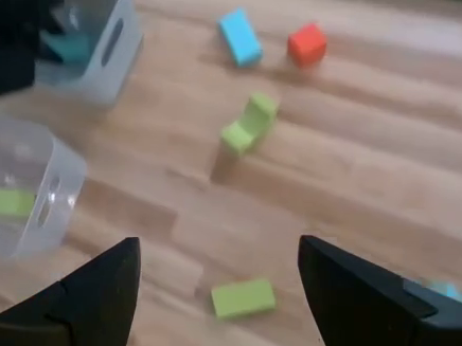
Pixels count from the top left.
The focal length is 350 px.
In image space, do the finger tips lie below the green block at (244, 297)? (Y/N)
N
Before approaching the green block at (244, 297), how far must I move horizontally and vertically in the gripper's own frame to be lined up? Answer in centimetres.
right by 4.2 cm, down by 16.8 cm
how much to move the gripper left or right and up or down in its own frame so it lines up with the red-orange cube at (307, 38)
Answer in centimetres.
right by 11.1 cm, up by 7.9 cm
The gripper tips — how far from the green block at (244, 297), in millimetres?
259 mm
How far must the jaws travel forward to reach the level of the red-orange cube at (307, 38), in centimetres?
30.0 cm
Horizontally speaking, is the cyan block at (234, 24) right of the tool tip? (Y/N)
Y
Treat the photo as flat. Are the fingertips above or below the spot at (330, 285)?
above
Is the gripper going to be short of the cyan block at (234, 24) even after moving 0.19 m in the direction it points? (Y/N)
Y
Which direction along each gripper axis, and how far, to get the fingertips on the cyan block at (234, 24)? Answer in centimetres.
right by 3.8 cm, up by 9.6 cm, forward by 34.5 cm
